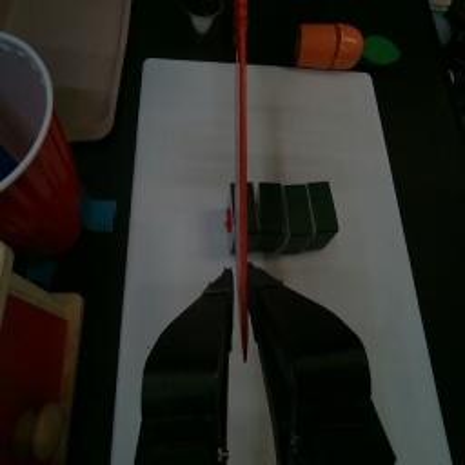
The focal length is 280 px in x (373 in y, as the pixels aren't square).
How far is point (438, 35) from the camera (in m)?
0.376
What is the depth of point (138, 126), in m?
0.292
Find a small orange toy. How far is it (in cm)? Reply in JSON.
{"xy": [327, 42], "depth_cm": 31.3}
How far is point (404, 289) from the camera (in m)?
0.253
